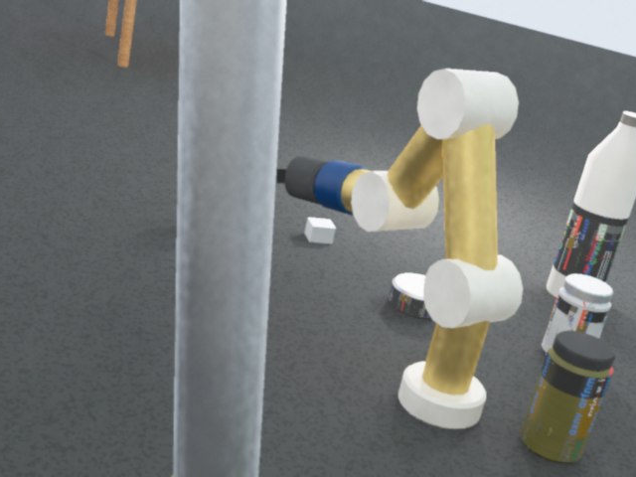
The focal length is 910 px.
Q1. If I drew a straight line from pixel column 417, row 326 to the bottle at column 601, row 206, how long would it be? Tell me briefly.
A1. Best guess: 0.374 m.

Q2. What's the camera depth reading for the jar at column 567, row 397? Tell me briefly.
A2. Roughly 0.985 m from the viewpoint.

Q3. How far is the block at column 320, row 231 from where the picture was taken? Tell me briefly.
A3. That's 1.485 m.

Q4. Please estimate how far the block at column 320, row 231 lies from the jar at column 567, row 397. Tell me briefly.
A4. Straight line: 0.596 m.

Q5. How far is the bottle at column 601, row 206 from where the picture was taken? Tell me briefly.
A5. Maybe 1.412 m.

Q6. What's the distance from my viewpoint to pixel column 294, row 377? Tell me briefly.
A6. Approximately 1.076 m.

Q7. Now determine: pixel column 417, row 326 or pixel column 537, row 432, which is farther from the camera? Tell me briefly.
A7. Pixel column 417, row 326 is further away.

